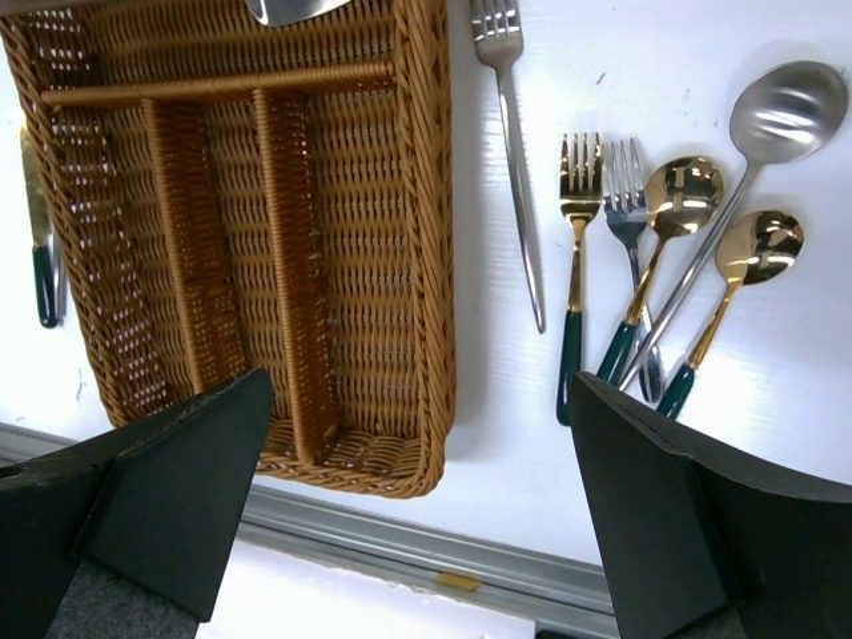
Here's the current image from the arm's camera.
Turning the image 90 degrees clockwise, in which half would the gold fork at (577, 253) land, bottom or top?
bottom
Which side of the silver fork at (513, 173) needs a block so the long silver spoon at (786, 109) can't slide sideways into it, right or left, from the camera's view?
right
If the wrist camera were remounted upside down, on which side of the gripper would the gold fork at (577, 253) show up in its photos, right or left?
left
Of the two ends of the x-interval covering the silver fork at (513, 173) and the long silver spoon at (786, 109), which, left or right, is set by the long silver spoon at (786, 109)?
right
